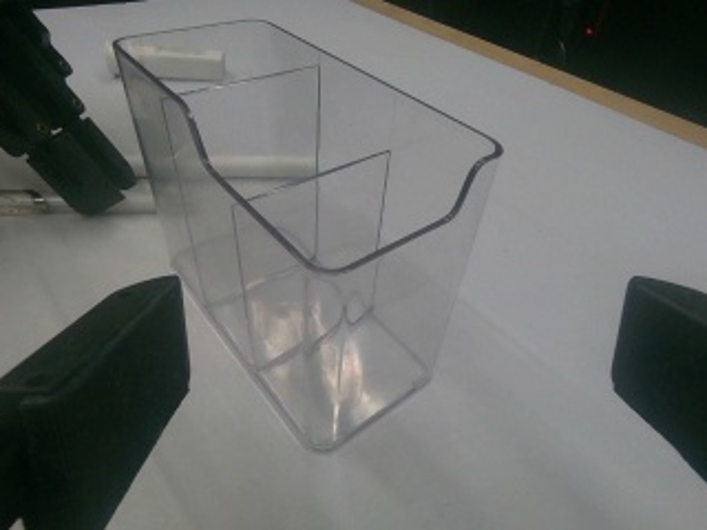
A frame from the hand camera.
From the lens, point column 619, row 411 is about 18.9 centimetres away.
Weighing point column 564, row 204 against point column 493, row 277 for camera distance, the nearer is point column 493, row 277.
A straight line from point column 246, row 438 to point column 619, row 411 would be 14.3 centimetres long.
The depth of point column 595, row 272 is 25.1 centimetres.
Along the camera's viewing axis, point column 246, row 438 is 16.8 centimetres out.
Between point column 47, row 126 and point column 641, row 43, the one closer to the camera is point column 47, row 126.
